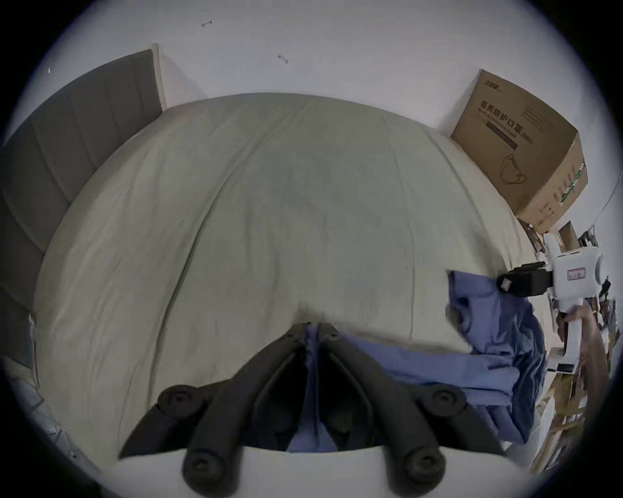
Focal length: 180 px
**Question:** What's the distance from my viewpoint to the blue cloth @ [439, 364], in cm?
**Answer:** Roughly 14.0 cm from the viewpoint.

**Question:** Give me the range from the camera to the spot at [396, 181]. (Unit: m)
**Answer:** Looks like 0.296 m.

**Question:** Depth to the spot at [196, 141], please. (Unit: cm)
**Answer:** I'd say 30.6 cm.

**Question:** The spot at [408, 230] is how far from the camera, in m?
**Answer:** The camera is 0.235 m from the spot at [408, 230].

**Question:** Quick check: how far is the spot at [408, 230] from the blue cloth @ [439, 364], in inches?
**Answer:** Estimated: 6.9 in.

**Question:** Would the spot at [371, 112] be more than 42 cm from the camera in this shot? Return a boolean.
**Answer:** True

